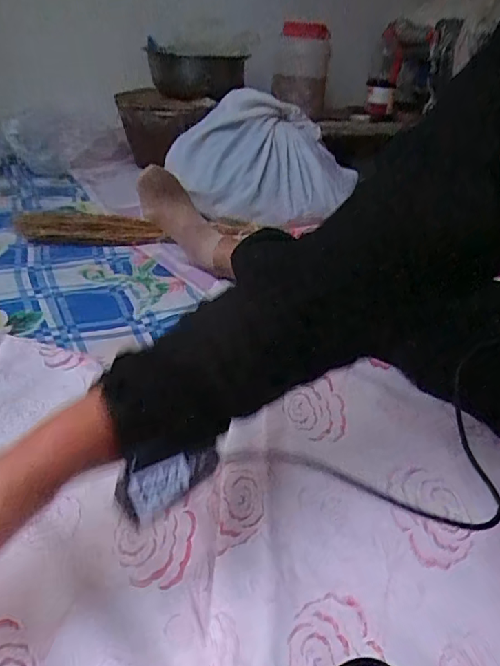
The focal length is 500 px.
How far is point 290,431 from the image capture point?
0.516 m

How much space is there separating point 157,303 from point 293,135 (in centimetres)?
49.7

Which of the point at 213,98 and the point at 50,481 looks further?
the point at 213,98

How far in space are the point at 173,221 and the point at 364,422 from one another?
1.505 ft

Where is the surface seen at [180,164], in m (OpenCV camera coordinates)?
(-0.146, -0.353, 1.047)

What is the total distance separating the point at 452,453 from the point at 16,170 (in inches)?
47.93

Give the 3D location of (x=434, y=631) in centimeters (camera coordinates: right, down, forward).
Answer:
(13.0, 21.2, 35.3)

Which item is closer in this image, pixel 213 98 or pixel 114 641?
pixel 114 641

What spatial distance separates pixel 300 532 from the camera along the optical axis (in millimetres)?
408

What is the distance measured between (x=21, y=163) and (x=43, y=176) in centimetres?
6.6

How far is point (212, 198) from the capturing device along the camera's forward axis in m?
0.963

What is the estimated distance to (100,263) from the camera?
0.828m

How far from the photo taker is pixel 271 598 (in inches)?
14.08

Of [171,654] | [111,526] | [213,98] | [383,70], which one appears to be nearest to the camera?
[171,654]

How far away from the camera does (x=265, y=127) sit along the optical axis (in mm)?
990

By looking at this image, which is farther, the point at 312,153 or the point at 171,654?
the point at 312,153

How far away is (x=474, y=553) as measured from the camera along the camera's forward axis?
0.398 metres

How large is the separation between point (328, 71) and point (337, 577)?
6.183 feet

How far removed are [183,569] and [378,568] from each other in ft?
0.501

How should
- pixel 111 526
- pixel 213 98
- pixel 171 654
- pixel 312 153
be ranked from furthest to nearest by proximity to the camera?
pixel 213 98 > pixel 312 153 > pixel 111 526 > pixel 171 654

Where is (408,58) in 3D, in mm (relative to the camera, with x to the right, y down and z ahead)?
(601, -1044, 1902)

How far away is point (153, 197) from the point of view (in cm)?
75.8

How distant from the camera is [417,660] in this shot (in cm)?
33.8
